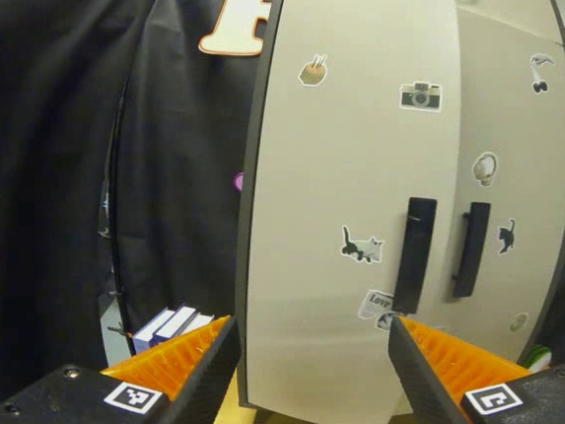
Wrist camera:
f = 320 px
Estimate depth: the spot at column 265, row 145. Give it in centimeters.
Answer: 39.3 centimeters.
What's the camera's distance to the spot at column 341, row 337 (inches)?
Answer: 15.9 inches.
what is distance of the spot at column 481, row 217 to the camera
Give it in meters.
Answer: 0.333 meters.
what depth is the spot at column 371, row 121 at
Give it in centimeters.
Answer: 35.2 centimeters.
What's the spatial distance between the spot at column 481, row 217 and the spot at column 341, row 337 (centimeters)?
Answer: 26.1 centimeters.
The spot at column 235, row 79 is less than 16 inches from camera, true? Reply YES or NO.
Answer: NO.
